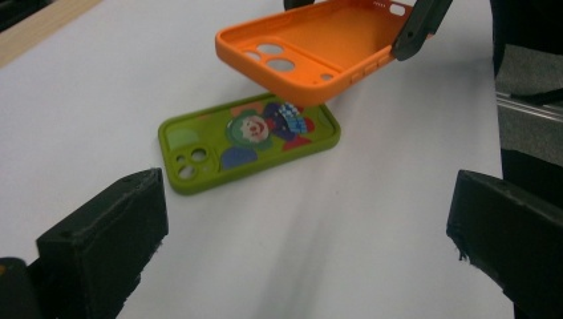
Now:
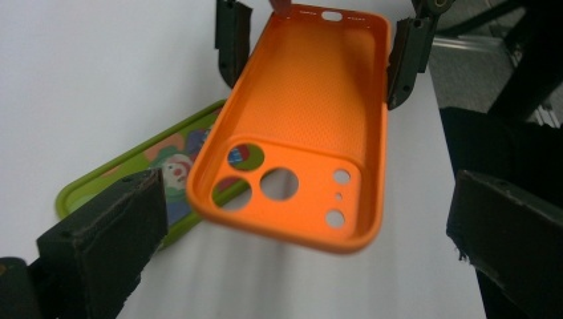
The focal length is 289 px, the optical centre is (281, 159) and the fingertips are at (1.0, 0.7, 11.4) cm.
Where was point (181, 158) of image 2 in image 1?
[257, 119]
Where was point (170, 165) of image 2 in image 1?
[248, 122]
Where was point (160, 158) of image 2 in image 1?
[241, 116]
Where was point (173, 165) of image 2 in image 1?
[250, 123]
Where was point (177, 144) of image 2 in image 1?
[257, 109]
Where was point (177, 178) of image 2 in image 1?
[251, 133]
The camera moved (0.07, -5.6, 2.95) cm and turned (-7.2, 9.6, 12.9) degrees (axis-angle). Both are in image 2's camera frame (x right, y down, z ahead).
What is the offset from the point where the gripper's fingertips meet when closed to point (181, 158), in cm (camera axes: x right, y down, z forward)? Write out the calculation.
In image 1: (257, 119)
Lens distortion: small
Without the rotation = (257, 119) rotated by (7.2, -9.6, -12.9) degrees = (193, 92)
Disparity in y = 92 − 158 = -66 px
Pixels from centre = 92 − 159 = -67 px
Depth = (focal length × move down − pixels from centre × move ahead) / disparity = (289 × (-5.6) − (-67) × 2.95) / (-66) = (-1618.4 − (-197.65)) / (-66) = -1420.75 / (-66) = 21.5 cm
Right of the camera = (x − centre x) × depth / focal length = (181 − 281) × 21.5 / 289 = -7.4 cm
Down from the camera = (y − centre y) × depth / focal length = (158 − 159) × 21.5 / 289 = -0.1 cm
Offset = (right, down, depth) − fingertips = (-7.4, -0.1, 21.5) − (1.0, 0.7, 11.4) = (-8.4, -0.8, 10.1) cm
Would the fingertips close on that exact spot? no
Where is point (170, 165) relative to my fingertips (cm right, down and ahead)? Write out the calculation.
In image 1: (248, 122)
Lens distortion: small
Without the rotation = (248, 122) rotated by (7.2, -9.6, -12.9) degrees = (184, 97)
Disparity in y = 97 − 165 = -68 px
Pixels from centre = 97 − 159 = -62 px
Depth = (focal length × move down − pixels from centre × move ahead) / disparity = (289 × (-5.6) − (-62) × 2.95) / (-68) = (-1618.4 − (-182.9)) / (-68) = -1435.5 / (-68) = 21.1 cm
Right of the camera = (x − centre x) × depth / focal length = (170 − 281) × 21.1 / 289 = -8.1 cm
Down from the camera = (y − centre y) × depth / focal length = (165 − 159) × 21.1 / 289 = 0.4 cm
Offset = (right, down, depth) − fingertips = (-8.1, 0.4, 21.1) − (1.0, 0.7, 11.4) = (-9.1, -0.3, 9.7) cm
Would the fingertips close on that exact spot? no
